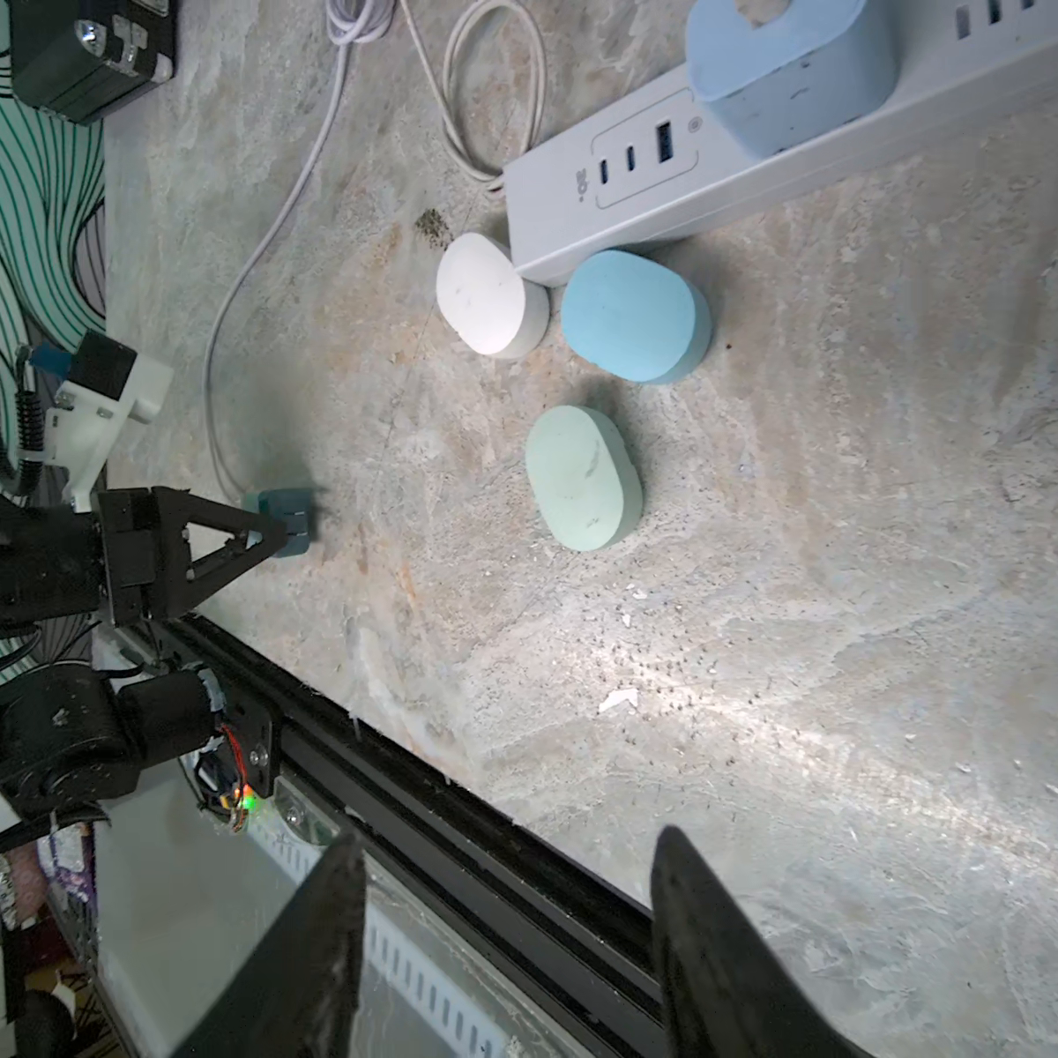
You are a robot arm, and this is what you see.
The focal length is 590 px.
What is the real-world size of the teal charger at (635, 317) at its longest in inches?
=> Roughly 2.4 in.
